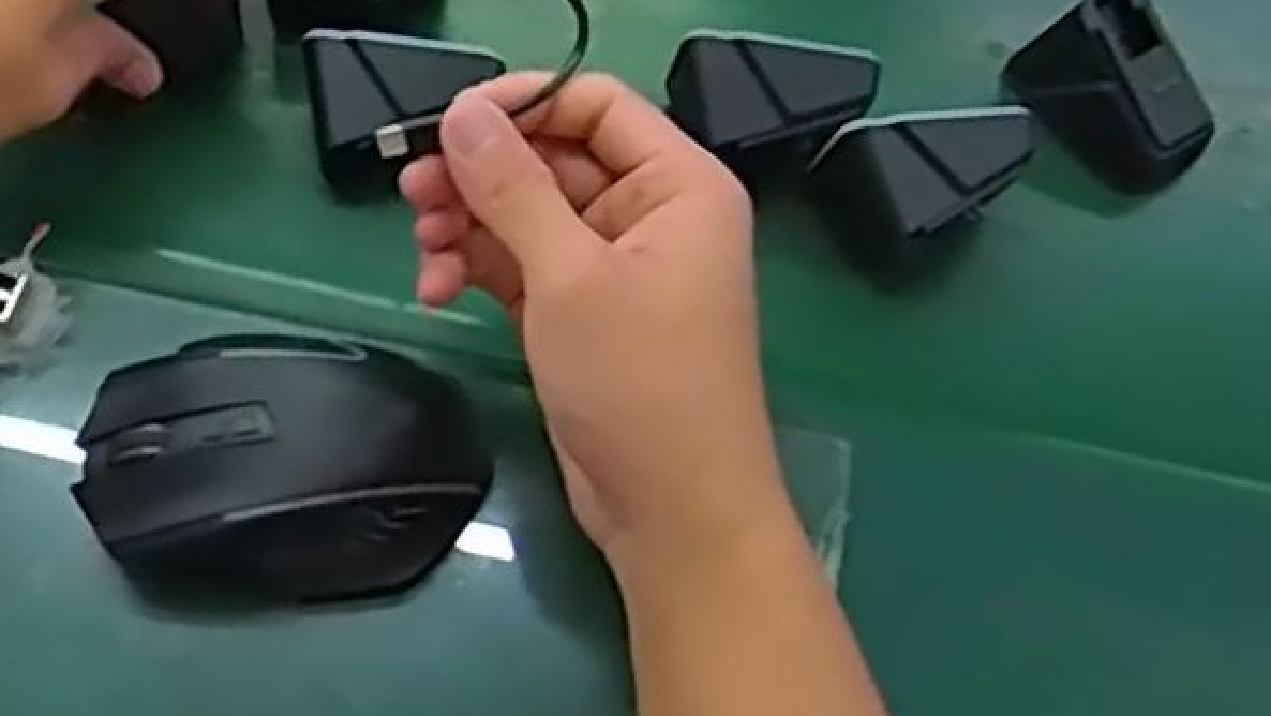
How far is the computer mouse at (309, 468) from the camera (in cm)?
40.7
